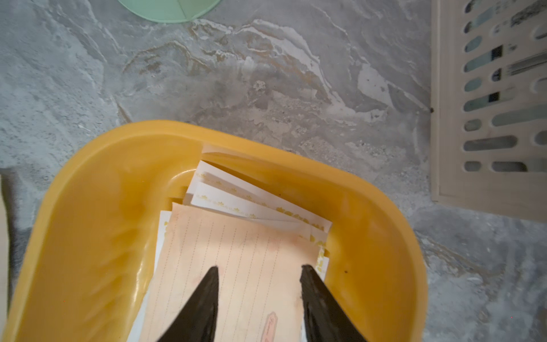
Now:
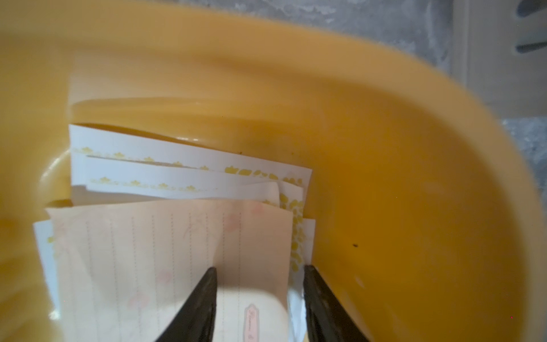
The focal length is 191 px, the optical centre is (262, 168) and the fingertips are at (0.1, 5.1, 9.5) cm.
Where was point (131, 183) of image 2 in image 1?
[218, 203]
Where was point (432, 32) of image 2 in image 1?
[416, 144]
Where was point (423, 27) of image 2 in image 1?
[411, 140]
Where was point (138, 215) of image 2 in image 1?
[217, 222]
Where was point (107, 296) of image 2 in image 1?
[184, 270]
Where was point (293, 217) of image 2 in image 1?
[318, 251]
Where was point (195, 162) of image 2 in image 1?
[259, 199]
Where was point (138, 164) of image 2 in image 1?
[226, 193]
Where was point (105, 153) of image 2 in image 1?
[211, 180]
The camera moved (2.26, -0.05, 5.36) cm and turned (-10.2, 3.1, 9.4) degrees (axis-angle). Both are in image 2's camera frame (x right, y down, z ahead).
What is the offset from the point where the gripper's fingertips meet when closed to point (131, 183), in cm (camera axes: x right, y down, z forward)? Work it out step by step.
Match in image 1: (218, 203)
Lens distortion: small
With the camera's turn undone = (218, 203) rotated by (10.2, -3.1, -9.4) degrees = (212, 176)
Disparity in x = 212 - 131 = 81 px
Pixels from centre = 212 - 262 = -50 px
Depth = (focal length · move right - pixels from centre · move ahead) / disparity = (191 · 2.26 - (-50) · 5.36) / 81 = (431.66 - (-268)) / 81 = 699.66 / 81 = 8.6 cm
Right of the camera = (x - centre x) · depth / focal length = (131 - 262) · 8.6 / 191 = -5.9 cm
Down from the camera = (y - centre y) · depth / focal length = (183 - 168) · 8.6 / 191 = 0.7 cm
Offset = (right, down, depth) - fingertips = (-5.9, 0.7, 8.6) - (0.1, 5.1, 9.5) = (-6.0, -4.4, -0.9) cm
Is that point where the fingertips would close? no
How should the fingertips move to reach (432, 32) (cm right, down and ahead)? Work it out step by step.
Match in image 1: (416, 144)
Lens distortion: small, but non-square pixels can throw off triangulation
Estimated depth ≈ 9.1 cm
Right of the camera ≈ 8.2 cm
Down from the camera ≈ -6.1 cm
Offset = (right, down, depth) - fingertips = (8.2, -6.1, 9.1) - (0.1, 5.1, 9.5) = (8.1, -11.2, -0.4) cm
Is that point where the fingertips would close? no
